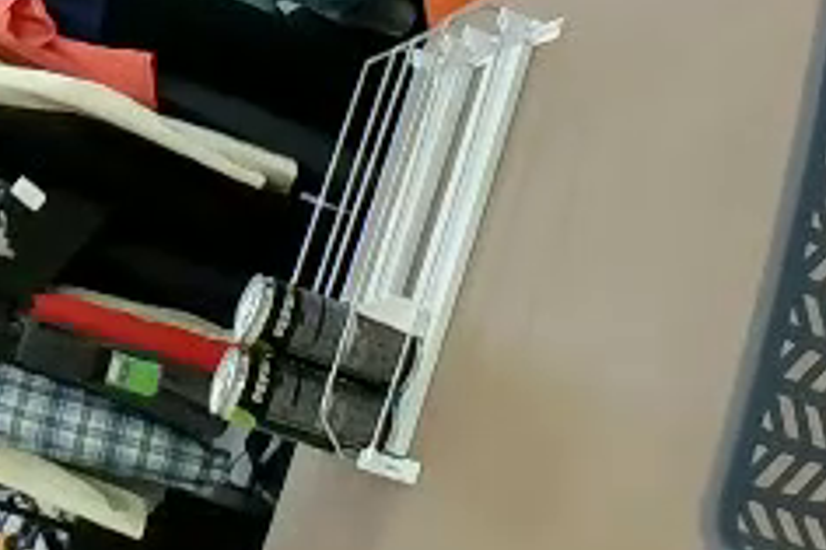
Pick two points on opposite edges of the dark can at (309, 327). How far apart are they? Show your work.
Real size ≈ 13.5 cm
Edges: (238, 305), (405, 357)
Apparent size = sqrt((405 - 238)^2 + (357 - 305)^2) = 175 px
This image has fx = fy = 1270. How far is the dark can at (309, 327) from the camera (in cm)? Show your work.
Depth = focal length * real size / apparent size = 1270 * 13.5 / 175 = 98.0 cm
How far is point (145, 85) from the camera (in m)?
2.066
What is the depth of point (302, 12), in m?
2.362
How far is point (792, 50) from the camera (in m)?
0.648
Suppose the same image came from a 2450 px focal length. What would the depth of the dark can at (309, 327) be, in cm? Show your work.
Depth = focal length * real size / apparent size = 2450 * 13.5 / 175 = 189.0 cm
